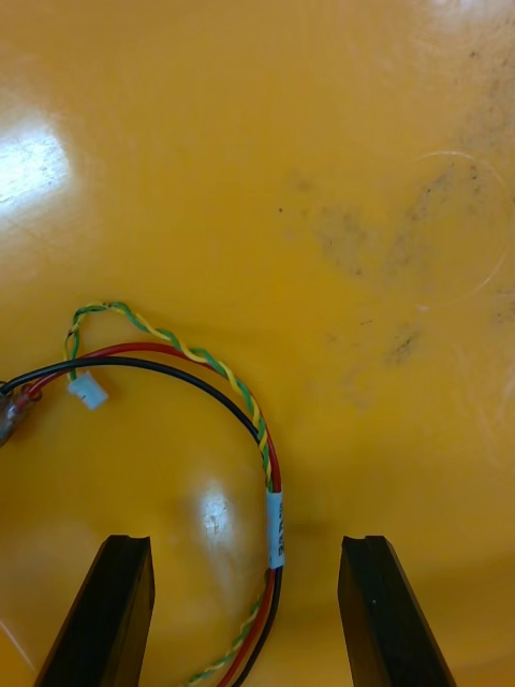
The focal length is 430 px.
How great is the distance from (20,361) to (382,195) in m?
0.090

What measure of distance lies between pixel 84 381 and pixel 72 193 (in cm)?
4.2

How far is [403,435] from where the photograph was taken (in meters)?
0.105

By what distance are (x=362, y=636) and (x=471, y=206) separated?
90 millimetres

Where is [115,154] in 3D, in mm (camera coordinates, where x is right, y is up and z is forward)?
(-27, 39, 86)

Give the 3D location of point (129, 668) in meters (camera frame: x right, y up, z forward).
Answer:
(-0.023, -0.063, 0.081)

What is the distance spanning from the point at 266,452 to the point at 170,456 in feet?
0.084

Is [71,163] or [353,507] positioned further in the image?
[353,507]

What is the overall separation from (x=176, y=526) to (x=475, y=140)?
0.116 m

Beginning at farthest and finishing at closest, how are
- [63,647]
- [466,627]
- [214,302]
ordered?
[466,627] > [214,302] > [63,647]

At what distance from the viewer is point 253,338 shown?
3.85 inches

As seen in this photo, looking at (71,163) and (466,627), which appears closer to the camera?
(71,163)

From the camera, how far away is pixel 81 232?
91 millimetres

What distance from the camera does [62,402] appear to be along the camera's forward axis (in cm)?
10.4

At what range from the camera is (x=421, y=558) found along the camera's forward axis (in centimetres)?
11.7

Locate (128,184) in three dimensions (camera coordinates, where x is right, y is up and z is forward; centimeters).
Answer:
(-2.5, 3.3, 8.8)

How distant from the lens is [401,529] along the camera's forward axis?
0.374ft

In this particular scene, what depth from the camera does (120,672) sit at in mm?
75

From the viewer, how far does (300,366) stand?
10.0cm

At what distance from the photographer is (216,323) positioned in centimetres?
9.7

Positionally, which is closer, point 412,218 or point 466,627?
point 412,218

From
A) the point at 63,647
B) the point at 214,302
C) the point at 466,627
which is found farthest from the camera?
the point at 466,627
